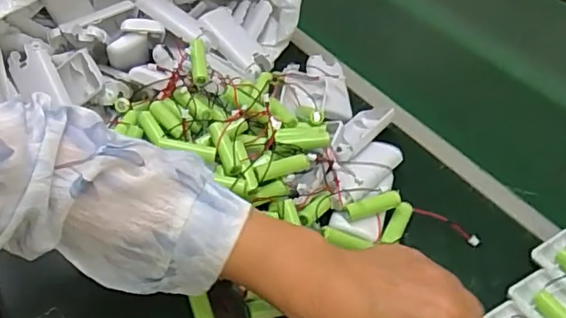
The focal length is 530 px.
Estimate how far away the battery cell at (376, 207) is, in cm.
46.0
